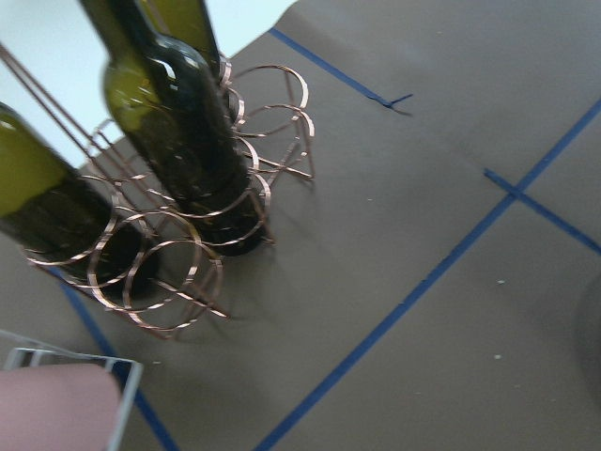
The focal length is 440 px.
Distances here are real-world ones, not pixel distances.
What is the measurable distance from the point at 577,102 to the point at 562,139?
56 mm

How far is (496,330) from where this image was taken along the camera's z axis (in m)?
0.393

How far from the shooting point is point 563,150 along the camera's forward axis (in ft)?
1.524

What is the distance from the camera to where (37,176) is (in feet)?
1.029

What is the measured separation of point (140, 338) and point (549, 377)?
0.376 m

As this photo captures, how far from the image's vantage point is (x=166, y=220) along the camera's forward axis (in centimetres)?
48.1

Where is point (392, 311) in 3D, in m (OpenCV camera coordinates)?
(0.087, 0.079, 0.413)

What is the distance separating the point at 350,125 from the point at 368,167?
0.207ft

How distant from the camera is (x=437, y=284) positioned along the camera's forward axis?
0.418m

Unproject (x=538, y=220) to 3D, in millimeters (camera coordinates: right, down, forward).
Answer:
(236, -8, 434)

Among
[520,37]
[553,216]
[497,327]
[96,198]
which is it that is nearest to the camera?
[96,198]

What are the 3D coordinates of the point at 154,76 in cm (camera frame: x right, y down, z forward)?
(-9.2, -9.6, 27.5)

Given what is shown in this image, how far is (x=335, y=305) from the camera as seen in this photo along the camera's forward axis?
0.422 m

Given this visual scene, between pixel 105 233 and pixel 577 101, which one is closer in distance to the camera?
pixel 105 233

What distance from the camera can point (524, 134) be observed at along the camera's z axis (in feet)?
1.572

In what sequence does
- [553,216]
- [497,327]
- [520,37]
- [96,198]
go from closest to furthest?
[96,198], [497,327], [553,216], [520,37]

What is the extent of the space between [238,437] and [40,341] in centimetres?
22.9

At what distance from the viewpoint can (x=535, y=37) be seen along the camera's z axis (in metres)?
0.539

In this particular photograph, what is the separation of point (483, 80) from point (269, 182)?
0.283m

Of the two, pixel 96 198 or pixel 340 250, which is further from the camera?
pixel 340 250

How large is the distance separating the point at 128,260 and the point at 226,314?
0.107 m

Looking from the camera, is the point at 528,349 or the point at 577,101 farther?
the point at 577,101

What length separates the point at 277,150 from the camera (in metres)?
0.511
